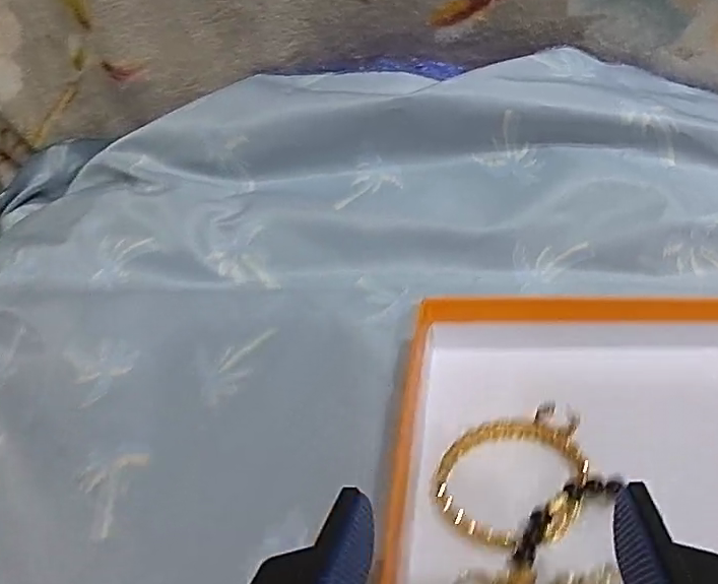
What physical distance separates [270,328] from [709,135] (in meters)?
0.27

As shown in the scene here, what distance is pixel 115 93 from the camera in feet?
1.48

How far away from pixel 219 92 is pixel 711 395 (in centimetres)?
36.3

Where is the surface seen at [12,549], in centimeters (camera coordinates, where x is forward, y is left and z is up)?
(23.5, 16.3, -10.9)

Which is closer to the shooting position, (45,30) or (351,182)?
(351,182)

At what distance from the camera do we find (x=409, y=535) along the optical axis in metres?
0.21

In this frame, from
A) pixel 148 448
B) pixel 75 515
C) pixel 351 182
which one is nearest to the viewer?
pixel 75 515

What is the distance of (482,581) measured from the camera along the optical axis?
0.20 meters

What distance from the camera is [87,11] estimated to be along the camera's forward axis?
400 millimetres

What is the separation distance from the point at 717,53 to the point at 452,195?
0.22m

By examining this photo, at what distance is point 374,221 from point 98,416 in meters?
0.19

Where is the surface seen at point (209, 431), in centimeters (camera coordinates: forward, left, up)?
(27.7, 7.0, -6.2)

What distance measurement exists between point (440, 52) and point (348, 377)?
0.24 m

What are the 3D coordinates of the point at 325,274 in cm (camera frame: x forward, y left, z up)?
(35.3, 1.9, 1.0)

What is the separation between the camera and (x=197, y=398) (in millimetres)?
294

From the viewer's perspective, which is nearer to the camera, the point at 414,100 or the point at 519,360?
the point at 519,360

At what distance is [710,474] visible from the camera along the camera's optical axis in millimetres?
211

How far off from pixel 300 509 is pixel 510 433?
9.0 cm

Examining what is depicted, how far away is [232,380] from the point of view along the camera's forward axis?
301mm

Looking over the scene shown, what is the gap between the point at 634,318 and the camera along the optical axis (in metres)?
0.26

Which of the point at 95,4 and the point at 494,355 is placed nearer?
the point at 494,355

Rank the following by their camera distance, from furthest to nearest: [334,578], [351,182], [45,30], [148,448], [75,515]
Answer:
1. [45,30]
2. [351,182]
3. [148,448]
4. [75,515]
5. [334,578]

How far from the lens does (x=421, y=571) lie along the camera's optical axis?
0.20 meters
